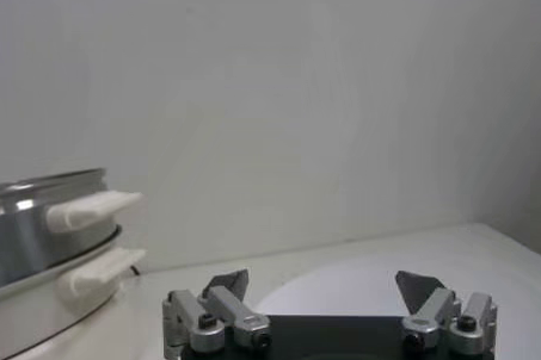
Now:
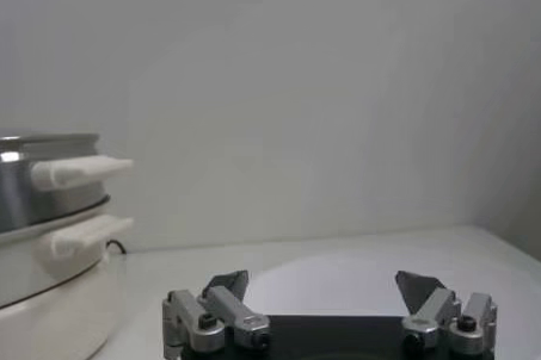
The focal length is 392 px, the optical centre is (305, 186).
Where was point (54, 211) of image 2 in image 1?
[70, 251]
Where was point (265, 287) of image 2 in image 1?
[280, 301]
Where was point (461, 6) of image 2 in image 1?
[451, 8]
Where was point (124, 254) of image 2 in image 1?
[138, 275]
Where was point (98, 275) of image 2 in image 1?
[116, 306]
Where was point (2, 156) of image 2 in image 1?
[18, 205]
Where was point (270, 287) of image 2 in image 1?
[284, 300]
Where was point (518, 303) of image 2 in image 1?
[525, 306]
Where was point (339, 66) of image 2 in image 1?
[335, 76]
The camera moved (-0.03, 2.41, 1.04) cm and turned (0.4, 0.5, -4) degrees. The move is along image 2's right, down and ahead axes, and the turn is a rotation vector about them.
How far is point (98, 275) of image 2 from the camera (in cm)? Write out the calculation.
In image 1: (116, 306)
Lens distortion: small
Without the rotation = (116, 306) rotated by (-0.4, -0.5, 4) degrees = (103, 296)
Parallax in y = 296 - 275 = 21 px
Pixels from centre = 296 - 186 = 110 px
Depth = (focal length · move down - pixels from centre · move ahead) / parallax = (392 · 2.41 - 110 · 1.04) / 21 = (944.72 - 114.4) / 21 = 830.32 / 21 = 39.5 cm
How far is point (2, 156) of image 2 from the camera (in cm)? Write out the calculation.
In image 1: (18, 205)
Lens distortion: small
Without the rotation = (18, 205) rotated by (-0.4, -0.5, 4) degrees = (12, 188)
Parallax in y = 188 - 156 = 32 px
Pixels from centre = 188 - 186 = 2 px
Depth = (focal length · move down - pixels from centre · move ahead) / parallax = (392 · 2.41 - 2 · 1.04) / 32 = (944.72 - 2.08) / 32 = 942.64 / 32 = 29.5 cm
